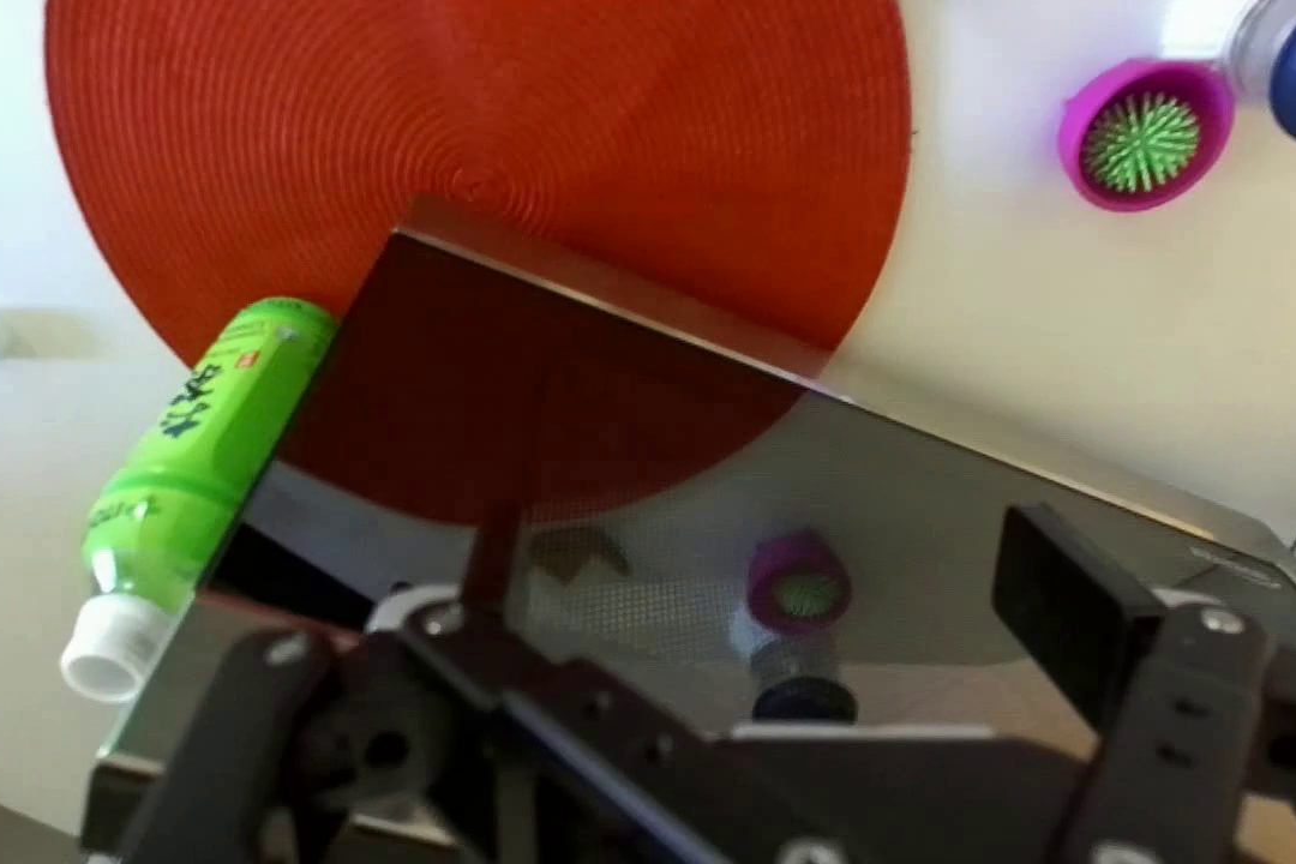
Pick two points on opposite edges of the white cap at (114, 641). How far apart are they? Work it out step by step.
True size ~ 3.6 cm
Edge pixels: (87, 697), (137, 597)
Size in the image = sqrt((137 - 87)**2 + (697 - 597)**2) = 112 px
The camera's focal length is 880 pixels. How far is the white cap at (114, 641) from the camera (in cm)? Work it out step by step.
Depth = focal length * true size / size in the image = 880 * 3.6 / 112 = 28.3 cm
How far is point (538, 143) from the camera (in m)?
0.389
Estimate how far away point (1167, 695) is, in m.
0.094
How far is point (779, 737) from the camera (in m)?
0.099
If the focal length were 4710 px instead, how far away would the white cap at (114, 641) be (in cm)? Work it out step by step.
Depth = focal length * true size / size in the image = 4710 * 3.6 / 112 = 151.4 cm
